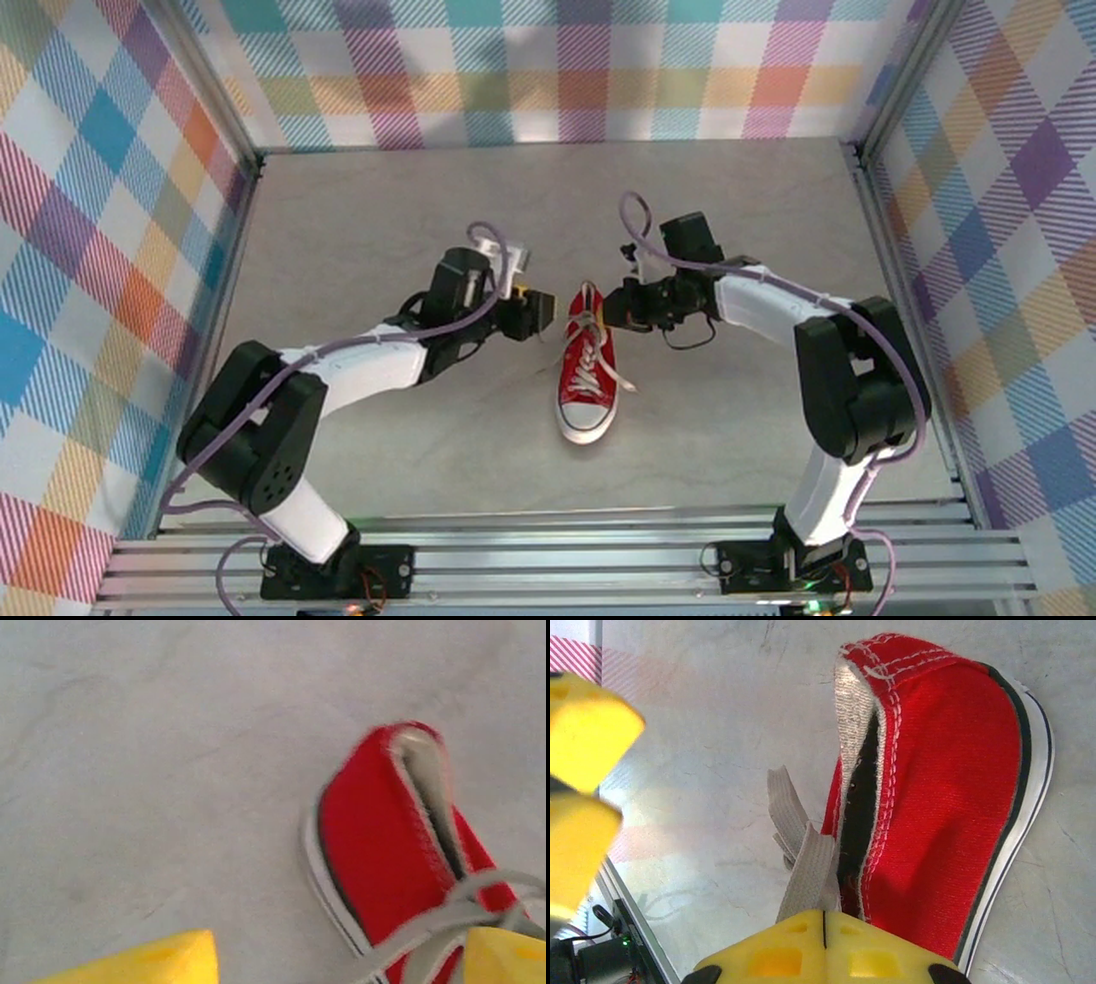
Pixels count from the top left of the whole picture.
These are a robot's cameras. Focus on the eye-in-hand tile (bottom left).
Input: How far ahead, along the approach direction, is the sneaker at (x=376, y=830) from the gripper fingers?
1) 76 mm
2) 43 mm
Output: 1
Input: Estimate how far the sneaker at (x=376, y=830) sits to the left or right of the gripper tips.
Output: 13 mm right.
